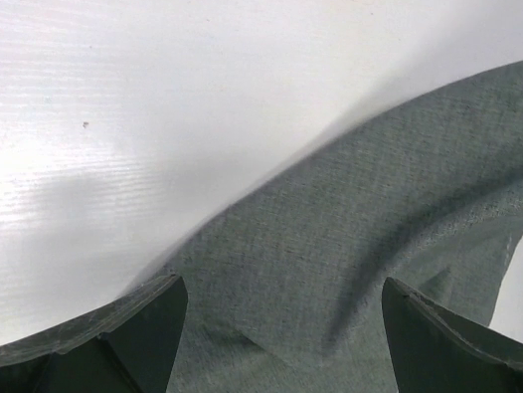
The cloth at pixel [424, 198] lies to the gripper's right.
